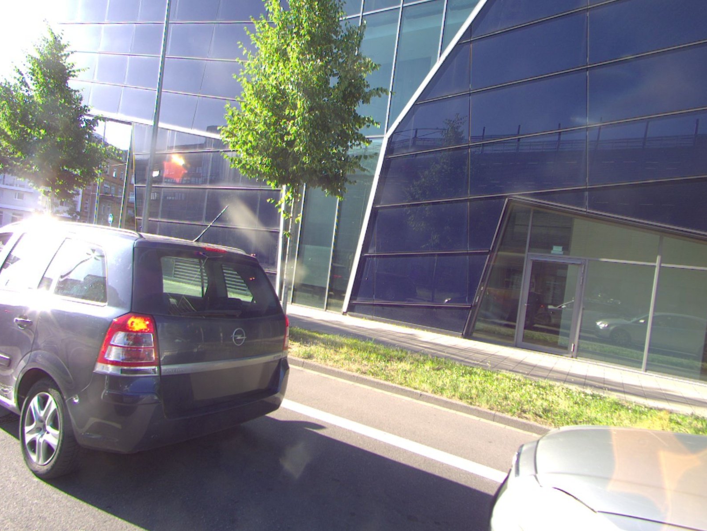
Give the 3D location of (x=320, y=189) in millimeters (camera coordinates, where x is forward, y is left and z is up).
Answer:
(7997, 613, 1334)

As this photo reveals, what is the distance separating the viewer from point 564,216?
35.0 feet

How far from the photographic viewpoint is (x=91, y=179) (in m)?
14.5

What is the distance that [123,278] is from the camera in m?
2.69

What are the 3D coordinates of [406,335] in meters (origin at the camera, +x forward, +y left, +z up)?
(10.64, -1.30, -1.65)

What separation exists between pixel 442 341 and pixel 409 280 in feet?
7.37

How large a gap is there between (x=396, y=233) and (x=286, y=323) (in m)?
8.94

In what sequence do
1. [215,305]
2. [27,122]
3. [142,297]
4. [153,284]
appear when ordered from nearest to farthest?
[142,297] < [153,284] < [215,305] < [27,122]

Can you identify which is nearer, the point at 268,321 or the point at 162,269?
the point at 162,269

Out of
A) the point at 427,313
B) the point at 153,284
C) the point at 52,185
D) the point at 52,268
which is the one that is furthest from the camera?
the point at 52,185

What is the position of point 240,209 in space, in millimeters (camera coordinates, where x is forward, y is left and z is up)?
(15583, 4047, 1917)

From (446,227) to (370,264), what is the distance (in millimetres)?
2415

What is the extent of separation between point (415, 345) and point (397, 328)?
90.4 inches

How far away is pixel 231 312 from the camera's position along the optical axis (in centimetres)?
300

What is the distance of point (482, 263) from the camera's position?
11.1 m

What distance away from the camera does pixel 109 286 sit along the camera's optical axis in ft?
8.79

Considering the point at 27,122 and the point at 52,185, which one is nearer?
the point at 27,122

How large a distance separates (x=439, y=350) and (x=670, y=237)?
5.52 m

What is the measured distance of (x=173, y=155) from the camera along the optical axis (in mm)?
17585

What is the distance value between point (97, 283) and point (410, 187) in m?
10.2

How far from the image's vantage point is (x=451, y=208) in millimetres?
11687

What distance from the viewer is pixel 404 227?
12.3 meters

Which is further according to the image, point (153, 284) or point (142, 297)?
point (153, 284)
